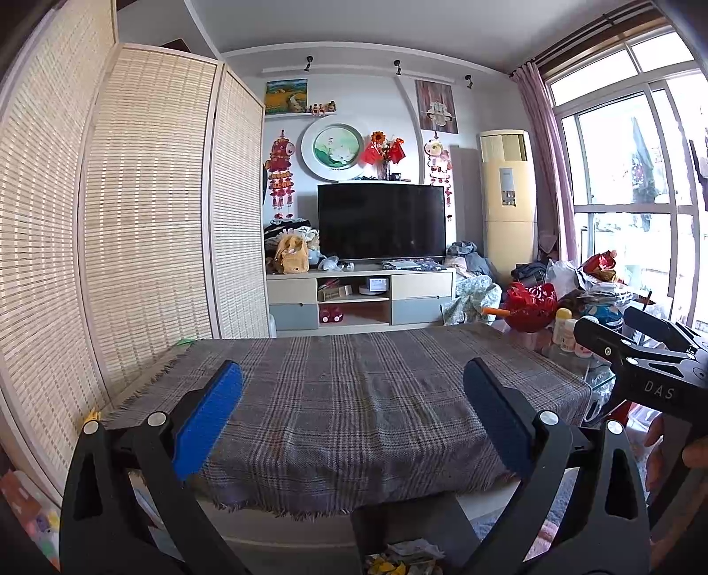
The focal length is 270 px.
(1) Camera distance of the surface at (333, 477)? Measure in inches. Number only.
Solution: 12.5
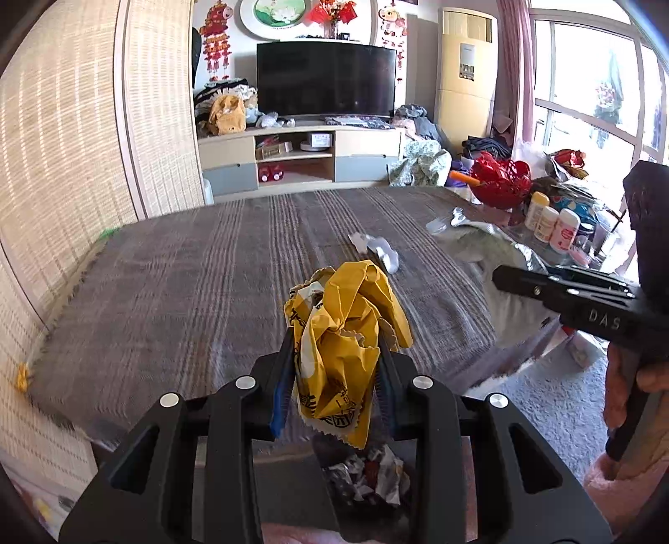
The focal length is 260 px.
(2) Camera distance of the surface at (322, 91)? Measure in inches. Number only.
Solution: 62.0
